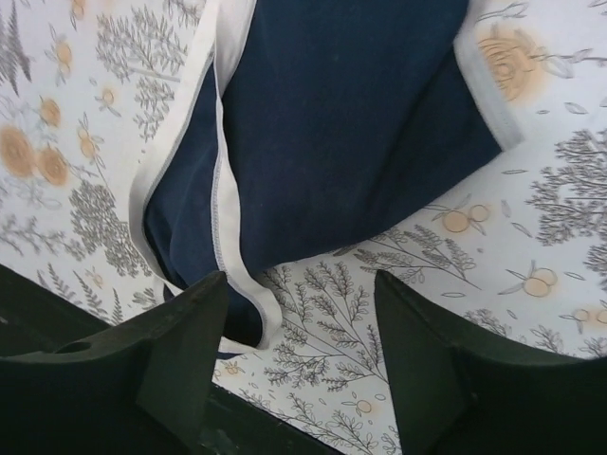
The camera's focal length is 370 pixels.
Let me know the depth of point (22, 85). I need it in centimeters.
roughly 26.0 centimeters
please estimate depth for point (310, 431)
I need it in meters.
roughly 0.252 meters
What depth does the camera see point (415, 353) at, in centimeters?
roughly 8.6 centimeters
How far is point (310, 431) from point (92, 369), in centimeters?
roughly 23.5 centimeters
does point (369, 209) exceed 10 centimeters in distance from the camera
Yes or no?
yes
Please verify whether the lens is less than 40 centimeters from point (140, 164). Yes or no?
yes
